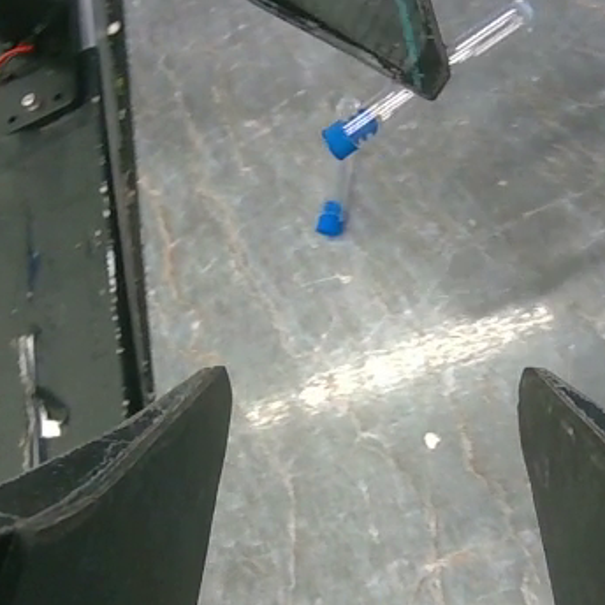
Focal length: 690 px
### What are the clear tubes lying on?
A grey, scuffed surface.

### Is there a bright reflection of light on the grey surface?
Yes, a bright streak of light reflects off the grey surface.

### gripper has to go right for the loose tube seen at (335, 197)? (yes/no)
no

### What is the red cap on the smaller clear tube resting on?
The cap is blue, not red.

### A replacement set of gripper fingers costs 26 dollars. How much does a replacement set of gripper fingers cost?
26 dollars.

